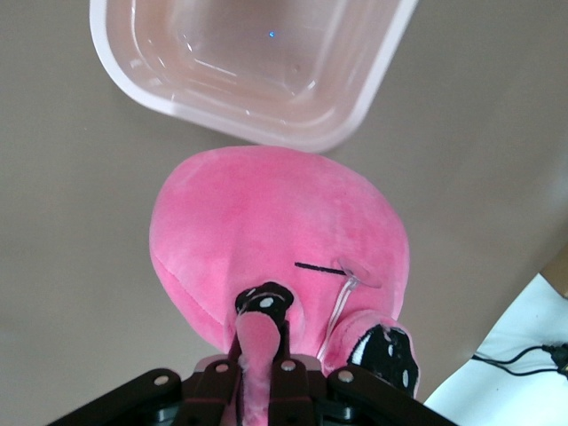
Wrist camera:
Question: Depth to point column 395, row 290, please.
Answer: 18.6 cm

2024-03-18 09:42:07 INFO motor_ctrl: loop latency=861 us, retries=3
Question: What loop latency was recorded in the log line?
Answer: 861 us

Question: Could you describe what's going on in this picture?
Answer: A black gripper reaches in from the bottom edge toward a pink plush toy with black and white details, lying on a grey-brown surface. A clear plastic container with a pale rim sits above it. At the lower right there is a white area with a black cable and the corner of something brown.

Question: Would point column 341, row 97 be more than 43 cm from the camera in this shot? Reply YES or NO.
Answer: NO

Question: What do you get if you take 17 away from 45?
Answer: 28

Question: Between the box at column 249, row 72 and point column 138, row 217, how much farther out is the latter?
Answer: 9.7 cm

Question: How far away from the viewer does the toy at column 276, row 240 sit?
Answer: 18.2 cm

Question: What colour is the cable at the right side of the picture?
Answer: Black.

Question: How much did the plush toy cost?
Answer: I can't tell its price from the photo.

